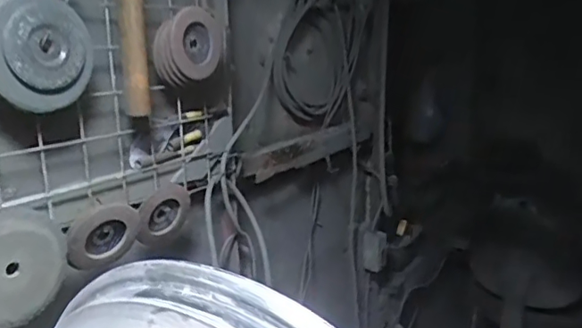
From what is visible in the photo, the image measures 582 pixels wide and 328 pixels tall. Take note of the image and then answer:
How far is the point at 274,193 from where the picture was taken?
1.134 metres

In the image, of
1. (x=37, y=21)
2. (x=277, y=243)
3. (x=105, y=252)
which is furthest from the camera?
(x=277, y=243)

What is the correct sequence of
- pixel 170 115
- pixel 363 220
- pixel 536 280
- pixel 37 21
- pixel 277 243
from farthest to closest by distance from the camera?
pixel 536 280, pixel 363 220, pixel 277 243, pixel 170 115, pixel 37 21

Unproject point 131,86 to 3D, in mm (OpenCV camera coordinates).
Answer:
(-199, -97, 670)

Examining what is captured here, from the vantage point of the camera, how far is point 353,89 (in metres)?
1.241

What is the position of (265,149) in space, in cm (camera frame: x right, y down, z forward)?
(-5.1, -2.9, 107.2)

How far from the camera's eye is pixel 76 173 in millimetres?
650

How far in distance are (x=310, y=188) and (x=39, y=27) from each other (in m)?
0.730

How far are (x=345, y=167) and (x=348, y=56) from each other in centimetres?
25.5

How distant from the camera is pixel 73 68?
1.941 ft

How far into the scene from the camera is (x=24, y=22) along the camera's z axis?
0.547 meters

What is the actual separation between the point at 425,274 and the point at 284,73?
0.940 meters

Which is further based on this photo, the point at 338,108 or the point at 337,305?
the point at 337,305

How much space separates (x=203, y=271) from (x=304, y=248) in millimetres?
857

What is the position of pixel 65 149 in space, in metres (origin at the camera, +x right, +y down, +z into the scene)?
(-0.270, -0.017, 0.642)

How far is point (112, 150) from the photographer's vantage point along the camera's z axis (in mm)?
688

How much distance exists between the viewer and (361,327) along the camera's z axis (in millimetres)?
1466

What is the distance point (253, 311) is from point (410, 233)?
4.419ft

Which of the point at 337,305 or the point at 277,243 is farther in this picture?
the point at 337,305

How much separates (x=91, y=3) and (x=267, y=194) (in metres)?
0.576

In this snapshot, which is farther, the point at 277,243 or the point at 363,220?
the point at 363,220

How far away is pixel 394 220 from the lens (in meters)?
1.405

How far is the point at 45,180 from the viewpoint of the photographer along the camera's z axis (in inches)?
24.55
